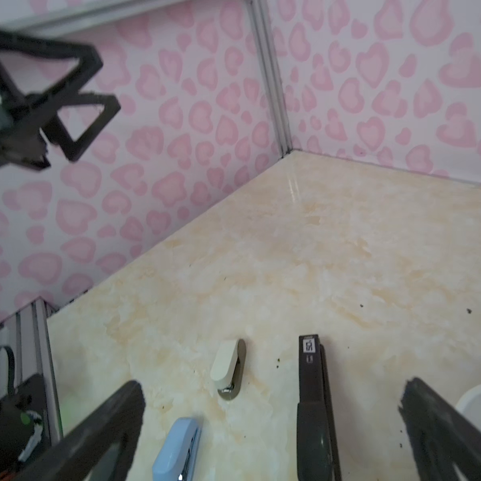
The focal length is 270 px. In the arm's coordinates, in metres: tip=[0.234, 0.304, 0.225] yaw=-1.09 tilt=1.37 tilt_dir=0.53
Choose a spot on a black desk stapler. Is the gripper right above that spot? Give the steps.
Black desk stapler: pixel (317, 441)
Spot straight below the gripper: below the picture
Gap right in the picture ≈ 0.001 m
Gap up in the picture ≈ 0.032 m
Picture right, in the arm's axes = (cos(yaw), sin(yaw)) = (cos(-1.09), sin(-1.09)) = (0.462, -0.887)
Picture up, in the arm's axes = (-sin(yaw), cos(yaw)) = (0.887, 0.462)
Move = gap right × picture right + gap up × picture up = 0.001 × (0.462, -0.887) + 0.032 × (0.887, 0.462) = (0.029, 0.014) m
New position = tip + move = (0.234, 0.304) + (0.029, 0.014) = (0.263, 0.318) m
Distance to move = √(0.029² + 0.014²) = 0.032 m
Lined up (within 0.02 m)? 0.032 ≥ 0.02, so no
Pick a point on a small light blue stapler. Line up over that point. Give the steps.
Small light blue stapler: pixel (175, 459)
Spot straight below the gripper: below the picture
Gap right in the picture ≈ -0.140 m
Gap up in the picture ≈ 0.038 m
Picture right, in the arm's axes = (cos(yaw), sin(yaw)) = (cos(-1.09), sin(-1.09)) = (0.462, -0.887)
Picture up, in the arm's axes = (-sin(yaw), cos(yaw)) = (0.887, 0.462)
Move = gap right × picture right + gap up × picture up = -0.140 × (0.462, -0.887) + 0.038 × (0.887, 0.462) = (-0.031, 0.142) m
New position = tip + move = (0.234, 0.304) + (-0.031, 0.142) = (0.203, 0.446) m
Distance to move = √((-0.031)² + 0.142²) = 0.145 m
Lined up before the move (within 0.02 m)? 0.145 ≥ 0.02, so no
